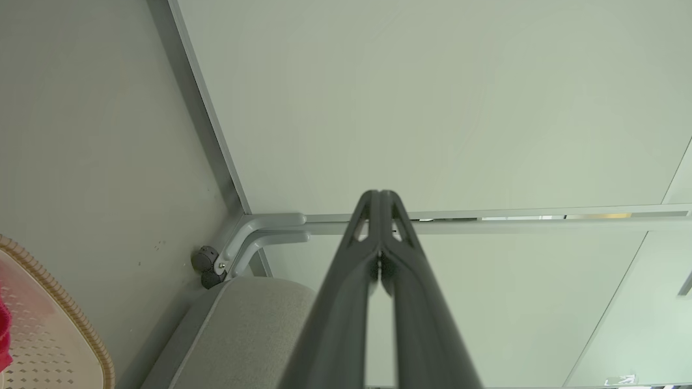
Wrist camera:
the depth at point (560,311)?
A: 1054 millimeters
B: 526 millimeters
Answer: A
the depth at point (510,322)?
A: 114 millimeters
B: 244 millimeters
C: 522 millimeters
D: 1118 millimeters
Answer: D
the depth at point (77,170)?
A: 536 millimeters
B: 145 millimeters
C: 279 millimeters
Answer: A
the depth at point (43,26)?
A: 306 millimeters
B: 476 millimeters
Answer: B
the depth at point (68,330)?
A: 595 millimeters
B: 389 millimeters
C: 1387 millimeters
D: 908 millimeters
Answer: B
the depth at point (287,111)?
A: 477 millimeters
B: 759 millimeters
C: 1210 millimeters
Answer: B
